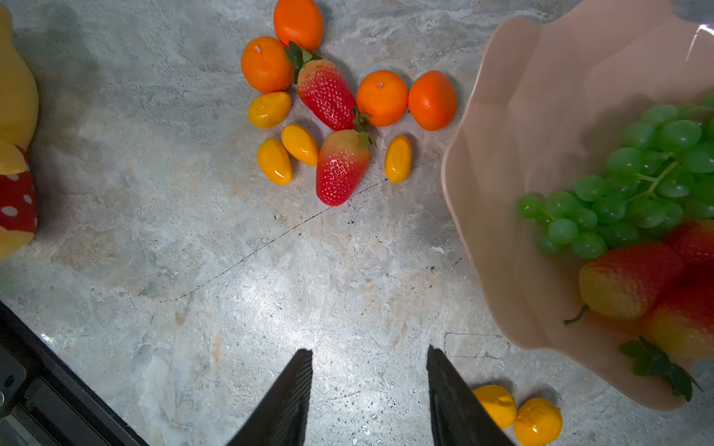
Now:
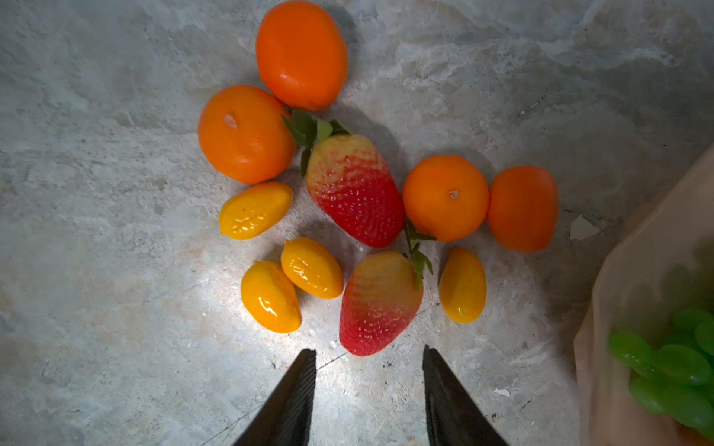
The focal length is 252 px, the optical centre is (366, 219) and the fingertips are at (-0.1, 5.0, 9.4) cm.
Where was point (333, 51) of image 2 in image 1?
[314, 14]
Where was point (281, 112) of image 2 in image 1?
[284, 47]
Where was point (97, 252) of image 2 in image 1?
[179, 141]
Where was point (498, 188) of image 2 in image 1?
[414, 88]
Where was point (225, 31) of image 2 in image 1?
[260, 19]
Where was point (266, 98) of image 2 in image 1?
[277, 41]
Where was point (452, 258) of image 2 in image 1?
[392, 143]
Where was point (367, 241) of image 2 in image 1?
[332, 123]
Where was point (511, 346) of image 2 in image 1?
[442, 214]
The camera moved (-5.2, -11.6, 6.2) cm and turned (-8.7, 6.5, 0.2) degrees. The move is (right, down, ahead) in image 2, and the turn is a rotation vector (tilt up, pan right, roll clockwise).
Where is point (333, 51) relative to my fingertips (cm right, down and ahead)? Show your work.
In image 1: (314, 14)
Lens distortion: small, but non-square pixels can throw off triangulation
Depth by eye ~ 11.2 cm
Right of the camera ~ -1.5 cm
Down from the camera ~ -7.0 cm
From the fingertips = (right, down, depth) - fingertips = (-1.5, -7.0, 11.2) - (-0.1, 5.0, 9.4) = (-1.4, -12.0, 1.8) cm
Between the fingers? no
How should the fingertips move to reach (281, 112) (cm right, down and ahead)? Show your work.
In image 1: (284, 47)
Lens distortion: small, but non-square pixels can throw off triangulation
Depth by eye ~ 11.6 cm
Right of the camera ~ -3.9 cm
Down from the camera ~ -4.7 cm
From the fingertips = (right, down, depth) - fingertips = (-3.9, -4.7, 11.6) - (-0.1, 5.0, 9.4) = (-3.8, -9.7, 2.2) cm
Between the fingers? no
